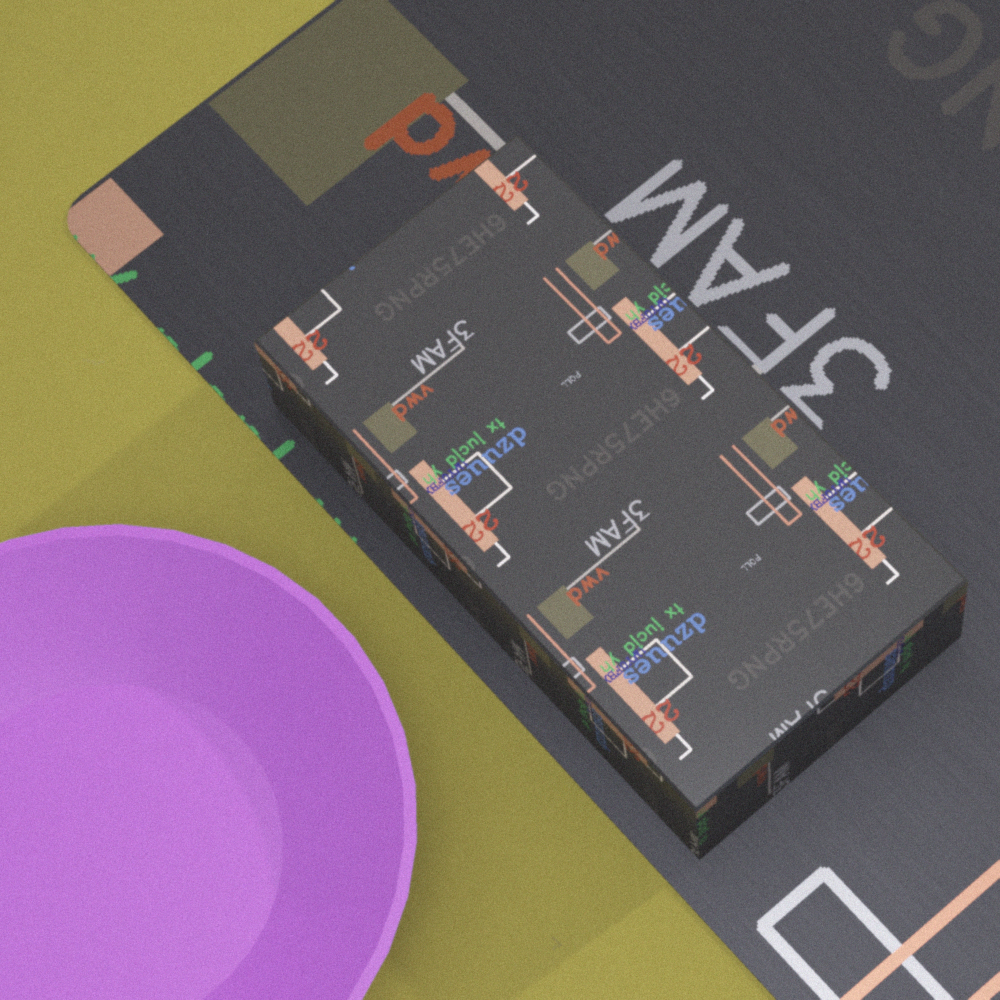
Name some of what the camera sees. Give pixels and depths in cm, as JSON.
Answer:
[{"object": "box", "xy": [613, 493], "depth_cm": 82.8}]

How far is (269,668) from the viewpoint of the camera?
0.845 metres

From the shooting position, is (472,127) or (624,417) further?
(472,127)

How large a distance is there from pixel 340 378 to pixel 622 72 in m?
0.134

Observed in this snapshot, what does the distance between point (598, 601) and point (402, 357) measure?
83mm

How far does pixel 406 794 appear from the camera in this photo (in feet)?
2.680

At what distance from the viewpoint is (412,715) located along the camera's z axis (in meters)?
0.851

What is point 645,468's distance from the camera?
0.830 metres

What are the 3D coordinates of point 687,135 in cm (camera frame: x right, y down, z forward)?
(5.0, -9.8, 91.0)

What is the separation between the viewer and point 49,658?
85.6 centimetres

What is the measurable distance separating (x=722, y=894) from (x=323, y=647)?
11.5cm

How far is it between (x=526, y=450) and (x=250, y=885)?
0.415 feet

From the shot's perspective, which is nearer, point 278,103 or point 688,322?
point 688,322

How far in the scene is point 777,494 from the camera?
82.4 cm

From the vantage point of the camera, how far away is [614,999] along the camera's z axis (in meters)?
0.818

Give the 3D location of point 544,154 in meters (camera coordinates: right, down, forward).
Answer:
(0.012, -0.093, 0.911)

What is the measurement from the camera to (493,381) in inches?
33.16
